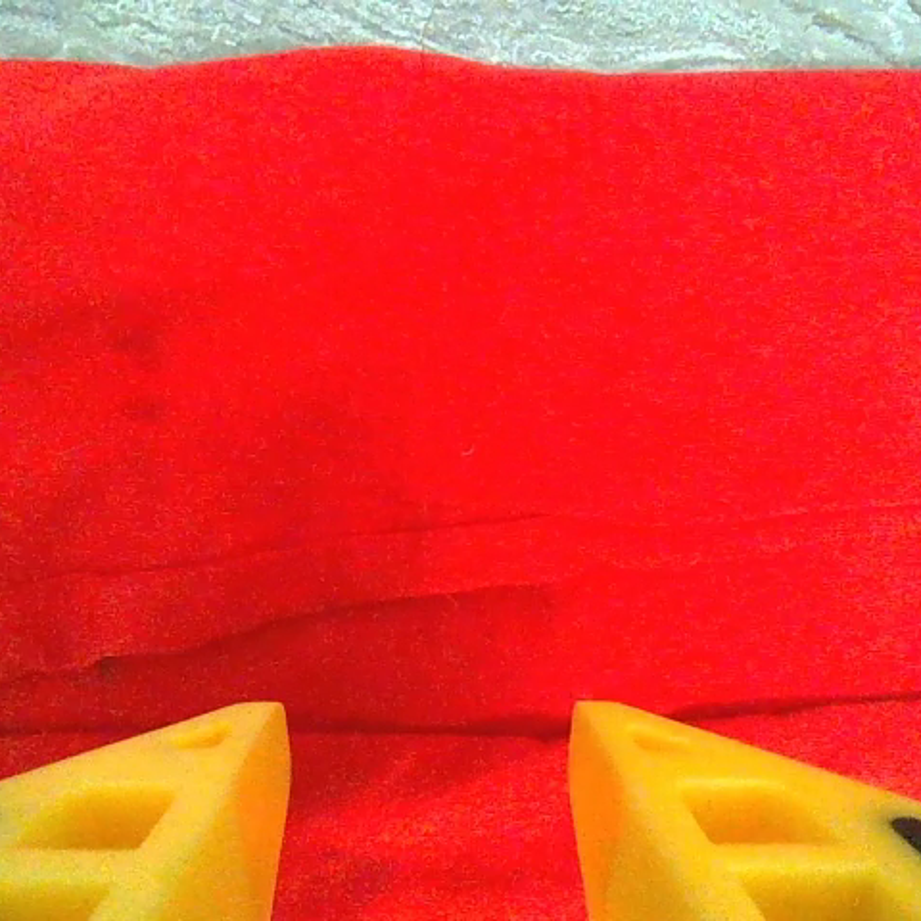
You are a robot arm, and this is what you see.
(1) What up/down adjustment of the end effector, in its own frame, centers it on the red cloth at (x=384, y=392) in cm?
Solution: up 3cm
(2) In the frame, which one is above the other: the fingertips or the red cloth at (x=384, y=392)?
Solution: the red cloth at (x=384, y=392)
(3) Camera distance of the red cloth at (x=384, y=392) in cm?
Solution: roughly 13cm
